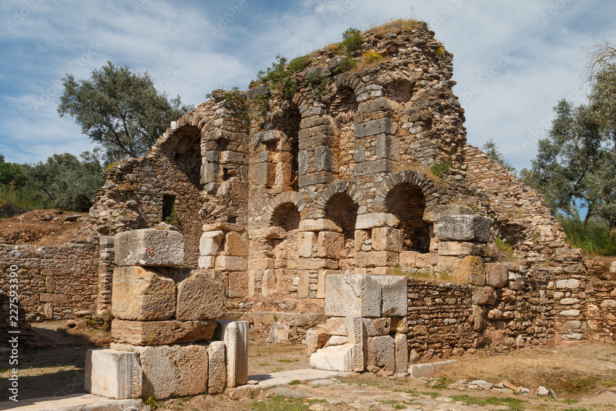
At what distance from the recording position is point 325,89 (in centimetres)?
1499

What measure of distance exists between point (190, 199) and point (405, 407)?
1462cm

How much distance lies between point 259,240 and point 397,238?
4.42m

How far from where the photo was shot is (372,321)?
8.66 meters

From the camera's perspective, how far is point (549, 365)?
8.92 m

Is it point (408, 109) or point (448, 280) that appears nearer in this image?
point (448, 280)

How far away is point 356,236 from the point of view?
44.3 ft

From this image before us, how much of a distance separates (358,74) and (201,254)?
6.87 meters

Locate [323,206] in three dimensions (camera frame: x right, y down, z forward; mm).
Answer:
(403, 33, 14391)

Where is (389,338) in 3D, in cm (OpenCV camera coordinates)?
(132, 217, 878)

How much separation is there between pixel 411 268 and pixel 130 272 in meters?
7.16

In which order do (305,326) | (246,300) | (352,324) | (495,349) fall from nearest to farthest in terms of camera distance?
(352,324)
(495,349)
(305,326)
(246,300)

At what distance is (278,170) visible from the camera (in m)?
15.8

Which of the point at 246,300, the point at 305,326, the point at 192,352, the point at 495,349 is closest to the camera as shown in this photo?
the point at 192,352

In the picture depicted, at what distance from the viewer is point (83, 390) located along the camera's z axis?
7.36 metres

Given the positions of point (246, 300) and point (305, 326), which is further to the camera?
point (246, 300)

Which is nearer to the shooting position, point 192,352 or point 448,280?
point 192,352

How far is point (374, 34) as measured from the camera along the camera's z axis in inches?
575

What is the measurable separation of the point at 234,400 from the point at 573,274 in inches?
334

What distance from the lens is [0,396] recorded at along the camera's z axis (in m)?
6.92

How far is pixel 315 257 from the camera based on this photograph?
14.3 m

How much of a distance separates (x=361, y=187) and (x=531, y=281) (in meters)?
4.55

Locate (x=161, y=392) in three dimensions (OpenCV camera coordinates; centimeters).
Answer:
(-175, 223, 643)
